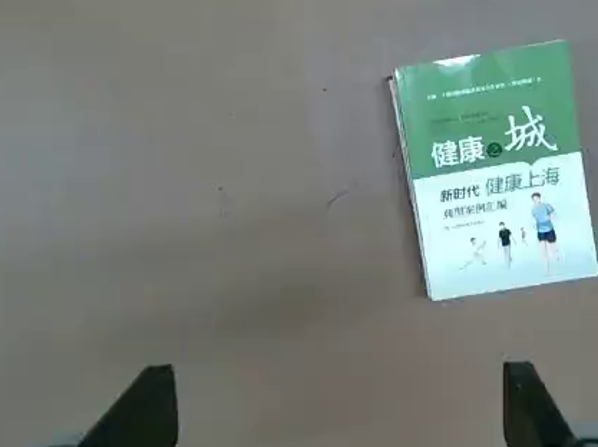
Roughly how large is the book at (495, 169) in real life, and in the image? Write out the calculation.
Actual size ≈ 23.8 cm
Edge pixels: (477, 55), (515, 287)
Apparent size = √((515 - 477)² + (287 - 55)²) = 235 px
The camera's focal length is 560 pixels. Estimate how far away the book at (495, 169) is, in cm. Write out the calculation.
Depth = focal length × actual size / apparent size = 560 × 23.8 / 235 = 56.7 cm
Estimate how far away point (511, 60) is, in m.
0.548
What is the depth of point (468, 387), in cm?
61.5
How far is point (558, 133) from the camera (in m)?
0.556
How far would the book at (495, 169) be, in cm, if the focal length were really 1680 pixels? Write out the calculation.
Depth = focal length × actual size / apparent size = 1680 × 23.8 / 235 = 170.1 cm
